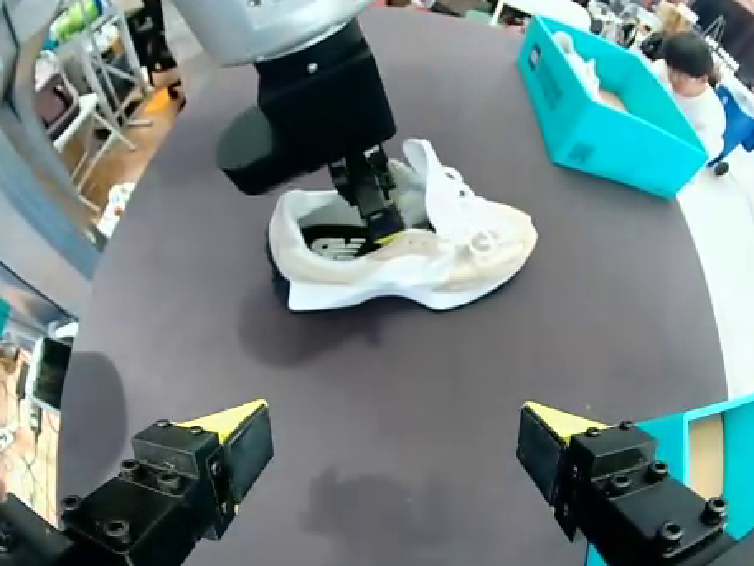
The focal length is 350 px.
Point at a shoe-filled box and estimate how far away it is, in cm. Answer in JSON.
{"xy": [624, 131], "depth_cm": 41.2}
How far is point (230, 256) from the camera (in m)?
0.37
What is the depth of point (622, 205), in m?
0.49
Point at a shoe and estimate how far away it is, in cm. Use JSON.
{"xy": [477, 240], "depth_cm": 32.8}
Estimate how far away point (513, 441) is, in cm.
31.9
